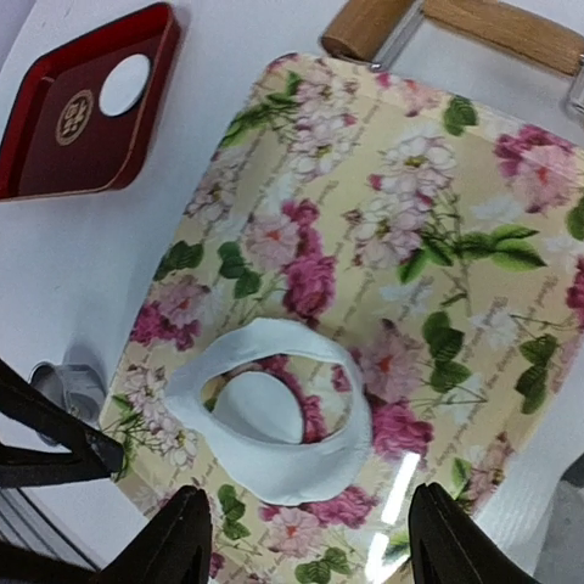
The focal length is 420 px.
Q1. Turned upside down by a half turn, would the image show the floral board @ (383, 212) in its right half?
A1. No.

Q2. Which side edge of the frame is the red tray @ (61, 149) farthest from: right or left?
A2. Right.

